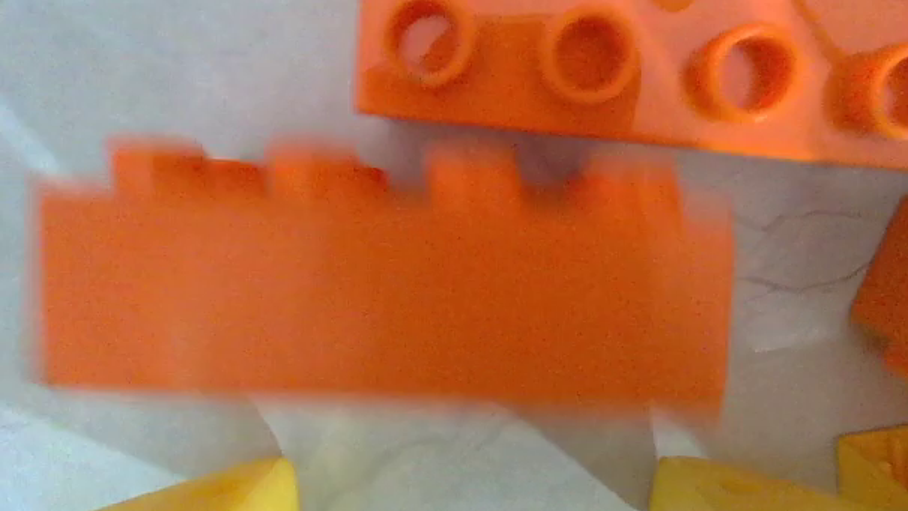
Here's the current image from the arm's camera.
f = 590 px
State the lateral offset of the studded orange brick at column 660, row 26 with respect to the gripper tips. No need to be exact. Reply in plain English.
The left-right offset of the studded orange brick at column 660, row 26 with respect to the end effector is 0.02 meters to the right.
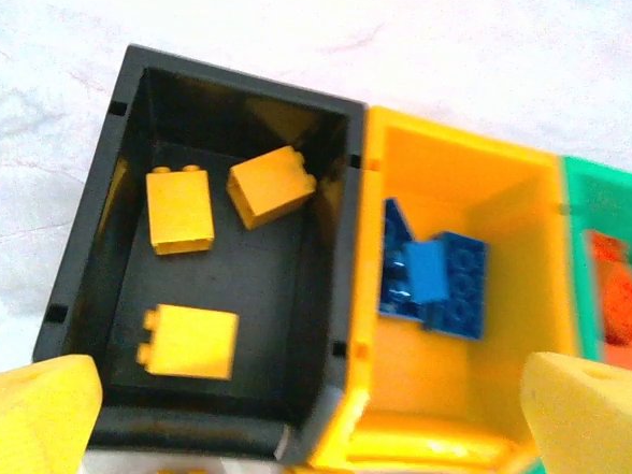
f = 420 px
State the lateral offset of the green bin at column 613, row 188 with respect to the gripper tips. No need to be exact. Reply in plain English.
The left-right offset of the green bin at column 613, row 188 with respect to the end effector is 0.18 meters to the right.
